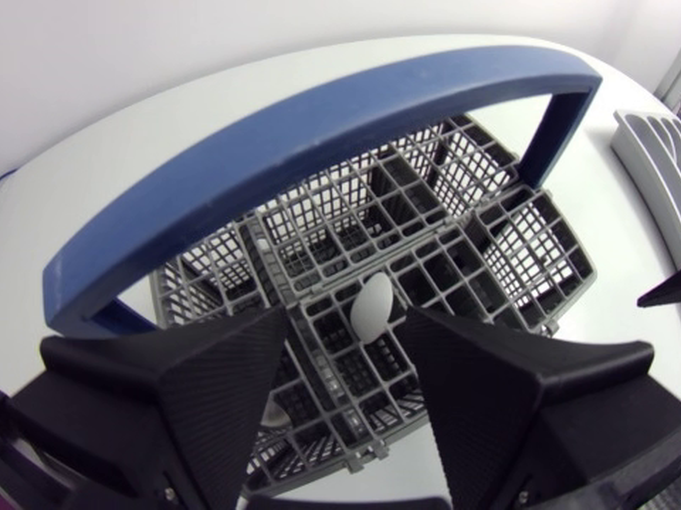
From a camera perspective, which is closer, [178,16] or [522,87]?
[522,87]

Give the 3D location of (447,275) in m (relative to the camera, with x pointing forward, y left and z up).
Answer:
(0.152, -0.052, -0.011)

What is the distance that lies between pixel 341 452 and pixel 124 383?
0.104m

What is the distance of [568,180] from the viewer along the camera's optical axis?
0.311 meters

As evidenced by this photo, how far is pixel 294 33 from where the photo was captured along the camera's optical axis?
1.321 ft

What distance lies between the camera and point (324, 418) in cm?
12.0

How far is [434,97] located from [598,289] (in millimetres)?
327

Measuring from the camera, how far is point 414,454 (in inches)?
8.31

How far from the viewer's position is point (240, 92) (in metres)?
0.378

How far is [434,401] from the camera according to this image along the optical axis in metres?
0.084

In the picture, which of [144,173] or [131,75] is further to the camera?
[131,75]

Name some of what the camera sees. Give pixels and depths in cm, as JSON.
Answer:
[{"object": "upright utensil", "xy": [372, 306], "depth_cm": 11.9}]

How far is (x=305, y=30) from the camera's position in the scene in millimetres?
404

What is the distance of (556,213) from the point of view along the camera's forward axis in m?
0.156

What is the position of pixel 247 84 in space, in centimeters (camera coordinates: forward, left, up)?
(38.6, 13.0, 23.3)

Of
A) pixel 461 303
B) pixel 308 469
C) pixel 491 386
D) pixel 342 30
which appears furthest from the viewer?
pixel 342 30

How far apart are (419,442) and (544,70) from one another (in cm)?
24.8
